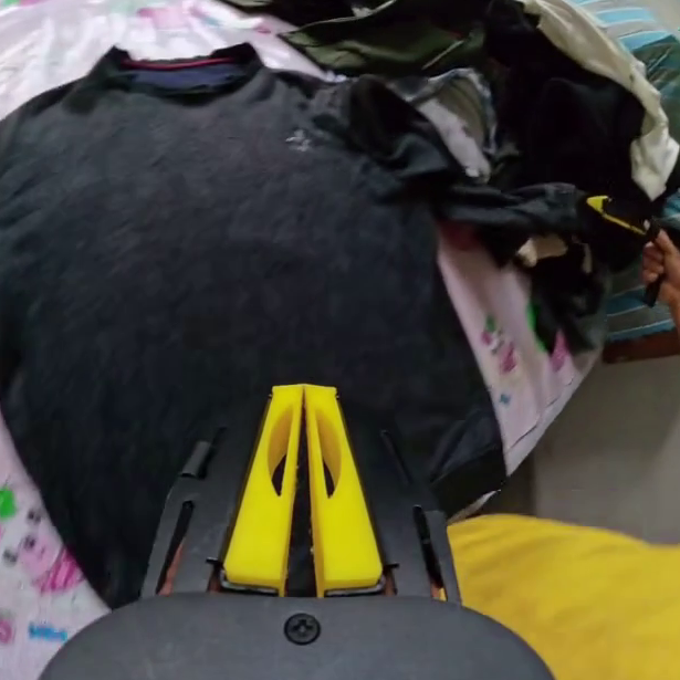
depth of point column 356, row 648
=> approximately 3.6 centimetres
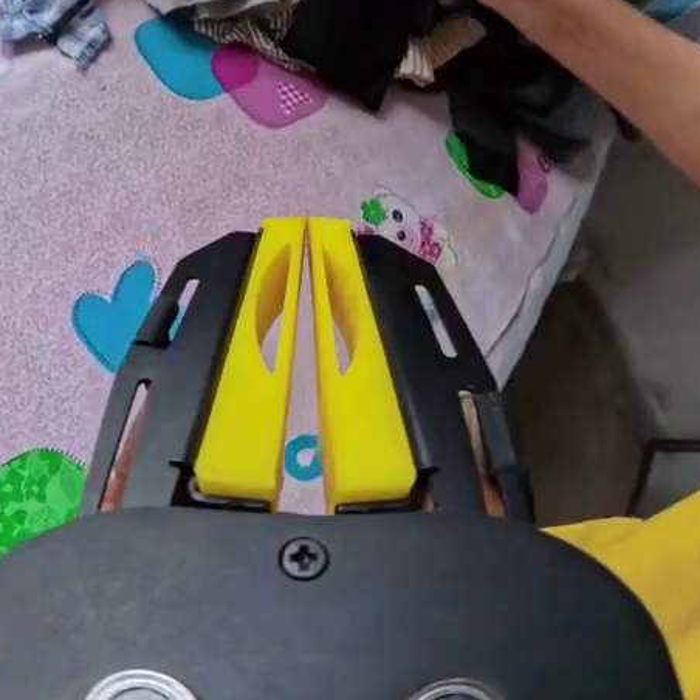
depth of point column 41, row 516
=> approximately 26.8 centimetres
